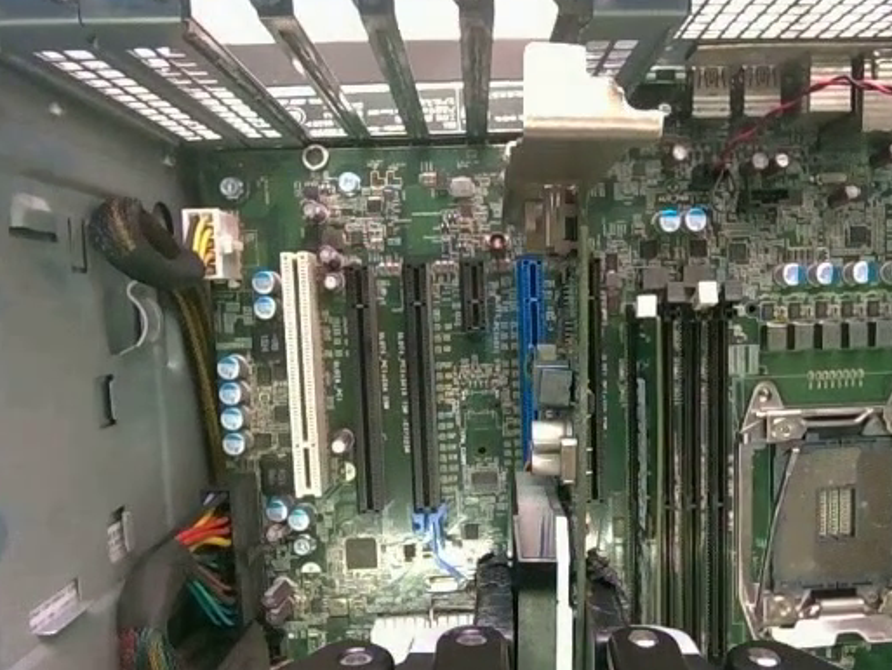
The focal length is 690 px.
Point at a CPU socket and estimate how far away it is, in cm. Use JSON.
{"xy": [830, 512], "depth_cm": 26.3}
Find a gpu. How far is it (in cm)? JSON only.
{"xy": [550, 643], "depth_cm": 12.6}
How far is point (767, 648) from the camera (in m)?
0.102
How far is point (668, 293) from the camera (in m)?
0.234
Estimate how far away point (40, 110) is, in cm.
16.5
